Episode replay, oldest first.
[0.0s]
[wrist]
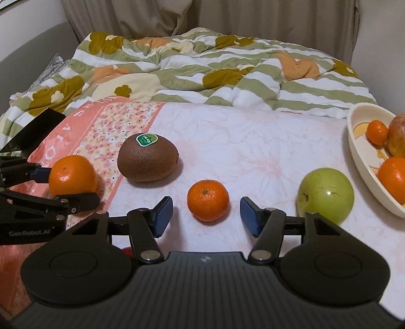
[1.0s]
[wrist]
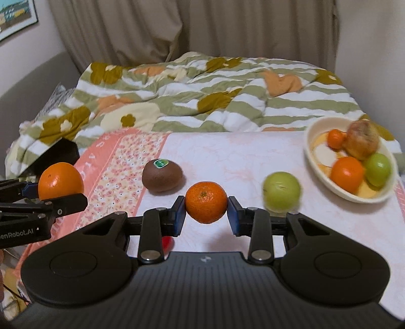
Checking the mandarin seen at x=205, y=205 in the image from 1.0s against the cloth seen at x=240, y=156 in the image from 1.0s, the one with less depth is the mandarin.
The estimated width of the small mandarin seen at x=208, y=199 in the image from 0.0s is 3.6 cm.
